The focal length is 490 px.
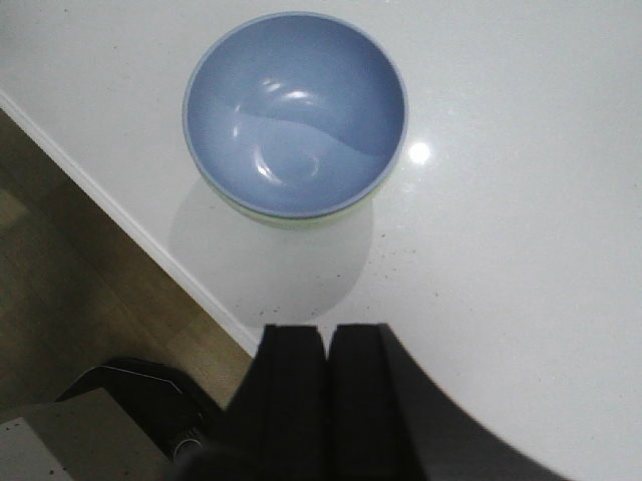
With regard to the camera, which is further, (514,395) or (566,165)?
(566,165)

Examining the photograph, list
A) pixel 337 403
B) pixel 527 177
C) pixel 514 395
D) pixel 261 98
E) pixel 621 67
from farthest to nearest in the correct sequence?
1. pixel 621 67
2. pixel 527 177
3. pixel 261 98
4. pixel 514 395
5. pixel 337 403

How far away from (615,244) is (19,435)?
2.224 feet

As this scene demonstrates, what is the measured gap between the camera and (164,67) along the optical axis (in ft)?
1.30

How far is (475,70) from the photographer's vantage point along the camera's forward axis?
1.312 feet

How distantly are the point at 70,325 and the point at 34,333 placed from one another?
0.07 metres

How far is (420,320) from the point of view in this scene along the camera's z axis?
1.054 ft

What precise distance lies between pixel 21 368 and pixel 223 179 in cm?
94.3

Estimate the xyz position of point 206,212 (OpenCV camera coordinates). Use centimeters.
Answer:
(-7.9, -1.1, 34.9)

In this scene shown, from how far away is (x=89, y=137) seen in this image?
1.216ft

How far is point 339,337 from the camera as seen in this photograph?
10.6cm

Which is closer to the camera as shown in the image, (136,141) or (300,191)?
(300,191)

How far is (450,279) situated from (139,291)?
889 mm

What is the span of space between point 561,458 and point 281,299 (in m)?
0.19

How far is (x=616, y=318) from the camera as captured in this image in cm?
32.3

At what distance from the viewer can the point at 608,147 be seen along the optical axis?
0.37 m

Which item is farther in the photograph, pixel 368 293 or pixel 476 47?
pixel 476 47

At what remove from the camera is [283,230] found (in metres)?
0.34

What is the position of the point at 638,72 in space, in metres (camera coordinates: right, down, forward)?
(0.258, -0.126, 0.401)

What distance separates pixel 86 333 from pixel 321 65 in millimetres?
922

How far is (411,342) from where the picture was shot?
0.32 metres

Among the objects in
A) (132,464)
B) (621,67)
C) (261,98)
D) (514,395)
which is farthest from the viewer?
(132,464)

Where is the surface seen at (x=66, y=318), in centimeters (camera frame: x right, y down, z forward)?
(-53.1, 18.9, 105.4)
